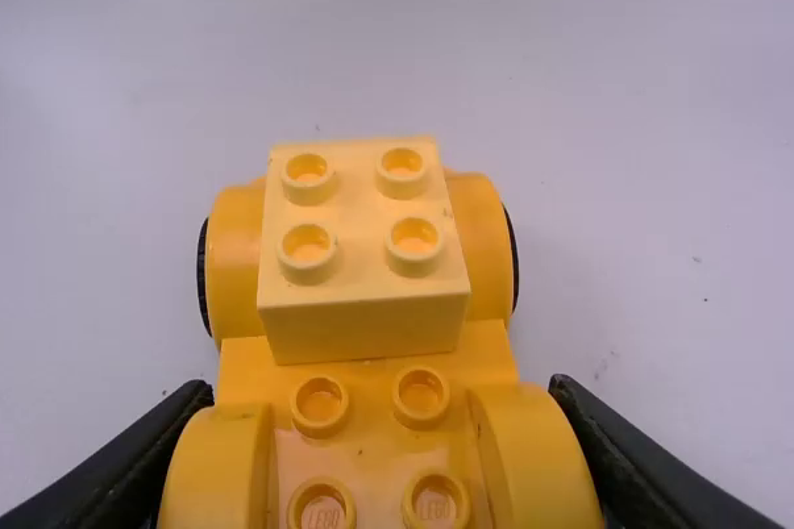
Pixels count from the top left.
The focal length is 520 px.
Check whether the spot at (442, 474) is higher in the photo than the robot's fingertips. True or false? false
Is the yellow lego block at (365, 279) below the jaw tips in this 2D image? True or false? false
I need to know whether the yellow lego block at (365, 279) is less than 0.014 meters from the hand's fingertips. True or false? false
